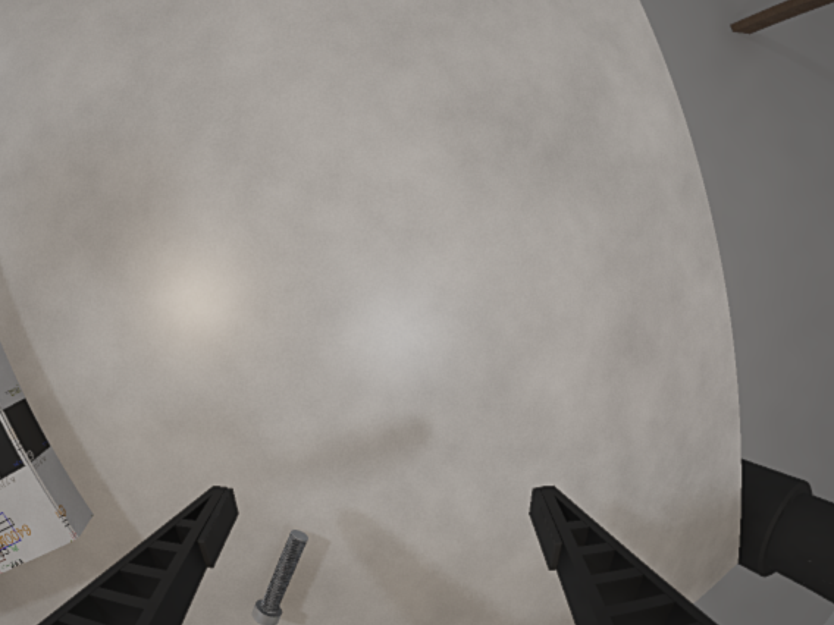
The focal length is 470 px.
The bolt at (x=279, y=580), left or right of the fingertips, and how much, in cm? 4.5 left
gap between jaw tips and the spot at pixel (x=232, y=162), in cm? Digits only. 13.3
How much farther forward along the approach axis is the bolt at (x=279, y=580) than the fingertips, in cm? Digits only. 1.9
